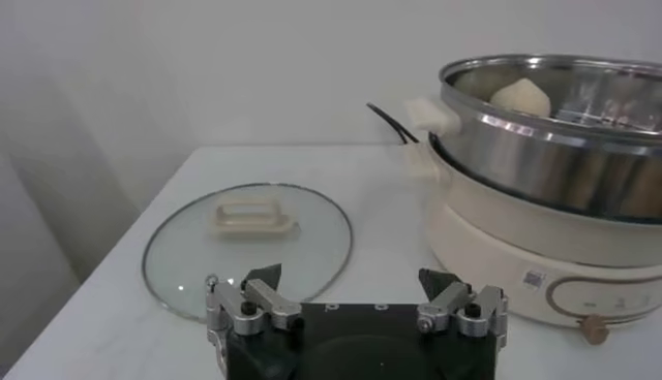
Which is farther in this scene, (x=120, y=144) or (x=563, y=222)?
(x=120, y=144)

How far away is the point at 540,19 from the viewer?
593mm

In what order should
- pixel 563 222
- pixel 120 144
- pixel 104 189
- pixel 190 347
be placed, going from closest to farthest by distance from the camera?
pixel 563 222, pixel 190 347, pixel 120 144, pixel 104 189

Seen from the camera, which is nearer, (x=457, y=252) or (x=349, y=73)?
(x=457, y=252)

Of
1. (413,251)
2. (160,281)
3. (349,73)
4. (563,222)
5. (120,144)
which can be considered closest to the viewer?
(563,222)

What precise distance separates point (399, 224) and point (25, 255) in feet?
2.403

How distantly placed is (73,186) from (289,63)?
60.4 centimetres

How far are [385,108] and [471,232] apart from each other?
15.81 inches

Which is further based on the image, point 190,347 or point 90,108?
point 90,108

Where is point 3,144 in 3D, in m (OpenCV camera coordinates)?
(-0.726, -0.105, 0.744)

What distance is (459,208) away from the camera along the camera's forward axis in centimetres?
35.2

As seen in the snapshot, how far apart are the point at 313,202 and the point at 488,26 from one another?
1.454ft

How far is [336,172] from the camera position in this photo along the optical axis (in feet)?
2.071

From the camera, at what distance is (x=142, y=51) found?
2.092ft

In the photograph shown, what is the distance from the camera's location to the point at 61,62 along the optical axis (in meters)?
0.650

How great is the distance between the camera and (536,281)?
315mm

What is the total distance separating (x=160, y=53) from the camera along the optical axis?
639 millimetres

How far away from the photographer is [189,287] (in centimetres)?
39.6

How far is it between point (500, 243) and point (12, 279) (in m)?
0.843

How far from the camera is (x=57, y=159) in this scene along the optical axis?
2.507 ft

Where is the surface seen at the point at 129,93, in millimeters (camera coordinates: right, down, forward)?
(-410, -198, 681)

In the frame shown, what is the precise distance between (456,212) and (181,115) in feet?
1.935

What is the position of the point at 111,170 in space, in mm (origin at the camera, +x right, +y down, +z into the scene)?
(-511, -48, 778)
